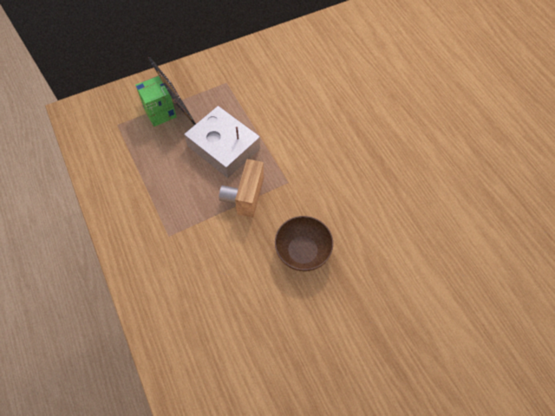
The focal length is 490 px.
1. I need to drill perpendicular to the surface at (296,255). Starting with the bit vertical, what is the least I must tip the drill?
2°
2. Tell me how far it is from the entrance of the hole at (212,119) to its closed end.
3 mm
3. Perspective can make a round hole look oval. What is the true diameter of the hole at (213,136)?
27 mm
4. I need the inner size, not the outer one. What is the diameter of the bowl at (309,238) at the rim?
91 mm
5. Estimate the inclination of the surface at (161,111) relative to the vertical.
0°
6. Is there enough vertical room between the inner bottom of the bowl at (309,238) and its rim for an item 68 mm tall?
no
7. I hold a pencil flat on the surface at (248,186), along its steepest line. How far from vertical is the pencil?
90°
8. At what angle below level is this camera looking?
62°
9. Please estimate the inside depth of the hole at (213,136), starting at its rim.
8 mm
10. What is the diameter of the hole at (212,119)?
18 mm
